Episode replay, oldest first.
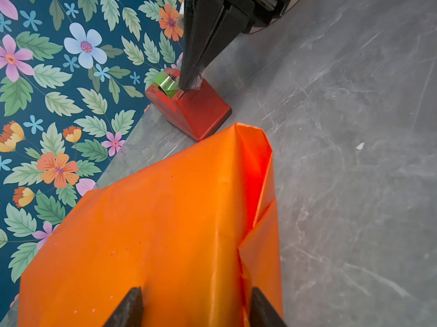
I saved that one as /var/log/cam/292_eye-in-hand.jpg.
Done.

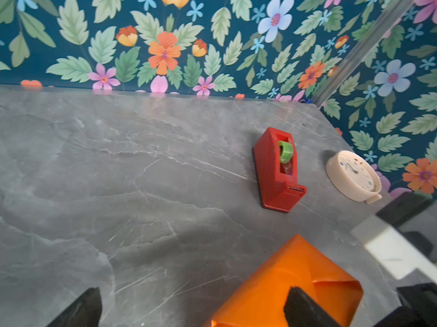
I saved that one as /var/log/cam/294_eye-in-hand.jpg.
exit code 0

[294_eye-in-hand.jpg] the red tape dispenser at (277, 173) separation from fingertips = 13 in
